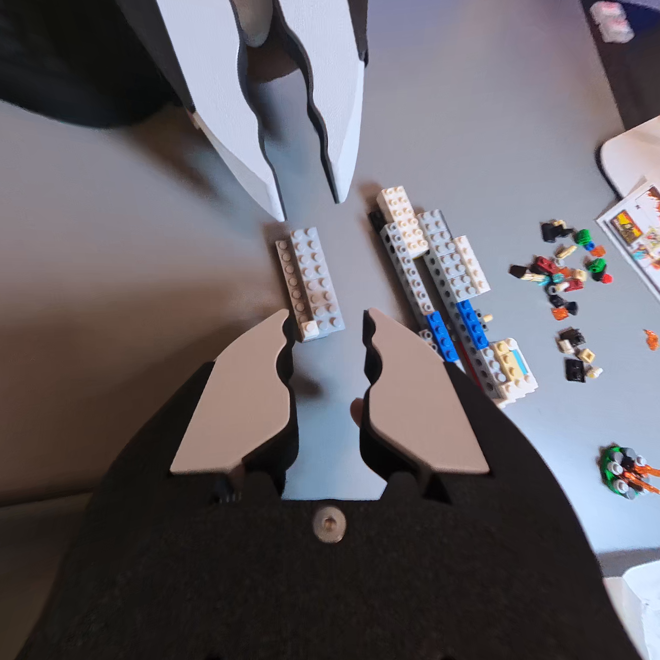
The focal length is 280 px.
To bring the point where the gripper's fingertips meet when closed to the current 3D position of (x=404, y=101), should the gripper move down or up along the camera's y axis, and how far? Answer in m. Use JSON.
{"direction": "up", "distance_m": 0.175}

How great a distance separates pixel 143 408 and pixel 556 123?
1.306ft

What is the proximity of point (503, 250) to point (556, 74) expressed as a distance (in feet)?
0.70

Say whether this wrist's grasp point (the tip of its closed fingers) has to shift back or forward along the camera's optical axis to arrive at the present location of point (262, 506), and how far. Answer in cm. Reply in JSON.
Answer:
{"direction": "back", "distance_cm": 9.3}

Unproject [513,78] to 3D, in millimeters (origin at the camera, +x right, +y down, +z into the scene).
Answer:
(169, -232, 255)

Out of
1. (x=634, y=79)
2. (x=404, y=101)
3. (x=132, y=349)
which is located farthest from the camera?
(x=634, y=79)

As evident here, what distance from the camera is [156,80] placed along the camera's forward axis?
169 mm

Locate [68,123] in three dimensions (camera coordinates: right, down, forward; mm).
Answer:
(-154, -122, 164)

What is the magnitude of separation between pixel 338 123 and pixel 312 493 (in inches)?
7.29

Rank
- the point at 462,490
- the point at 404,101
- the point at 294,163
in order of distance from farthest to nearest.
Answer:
1. the point at 404,101
2. the point at 294,163
3. the point at 462,490

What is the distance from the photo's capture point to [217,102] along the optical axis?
4.59 inches

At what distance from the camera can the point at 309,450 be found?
0.15 m

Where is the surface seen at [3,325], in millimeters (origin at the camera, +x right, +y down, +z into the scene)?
(-162, -2, 138)

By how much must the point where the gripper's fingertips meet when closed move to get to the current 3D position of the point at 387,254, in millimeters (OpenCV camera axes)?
(40, -44, 47)

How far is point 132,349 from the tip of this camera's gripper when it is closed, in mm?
106

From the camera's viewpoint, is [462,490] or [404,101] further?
[404,101]

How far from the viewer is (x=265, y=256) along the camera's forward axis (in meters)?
0.17

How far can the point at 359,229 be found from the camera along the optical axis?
0.19m

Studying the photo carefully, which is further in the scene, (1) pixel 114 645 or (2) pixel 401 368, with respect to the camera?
(2) pixel 401 368

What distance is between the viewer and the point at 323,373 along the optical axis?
0.544ft

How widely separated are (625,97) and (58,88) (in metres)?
0.48

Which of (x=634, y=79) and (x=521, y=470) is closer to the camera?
(x=521, y=470)

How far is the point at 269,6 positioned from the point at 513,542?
21.9 centimetres

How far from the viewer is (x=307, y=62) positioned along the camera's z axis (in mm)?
115

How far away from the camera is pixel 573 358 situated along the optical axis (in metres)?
0.21

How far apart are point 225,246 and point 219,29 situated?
92 mm

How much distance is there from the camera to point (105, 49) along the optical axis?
157mm
